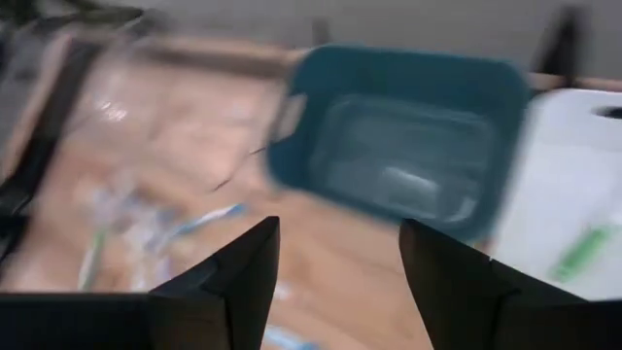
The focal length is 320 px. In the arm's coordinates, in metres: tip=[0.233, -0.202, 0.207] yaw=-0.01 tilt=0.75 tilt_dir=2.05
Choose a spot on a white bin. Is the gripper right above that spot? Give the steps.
White bin: pixel (583, 252)
Where the gripper would land: (414, 255)
Offset right in the picture ≈ 0.129 m
Offset up in the picture ≈ 0.000 m
Picture right, in the arm's axes = (cos(yaw), sin(yaw)) = (cos(-0.01), sin(-0.01)) = (1.000, -0.010)
Picture up, in the arm's axes = (-sin(yaw), cos(yaw)) = (0.010, 1.000)
Move = offset right × picture right + offset up × picture up = 0.129 × (1.000, -0.010) + 0.000 × (0.010, 1.000) = (0.129, -0.001) m
Target = tip + move = (0.233, -0.202) + (0.129, -0.001) = (0.362, -0.203) m
Distance to move = √(0.129² + (-0.001)²) = 0.129 m
Lined up (within 0.02 m)? 0.129 ≥ 0.02, so no
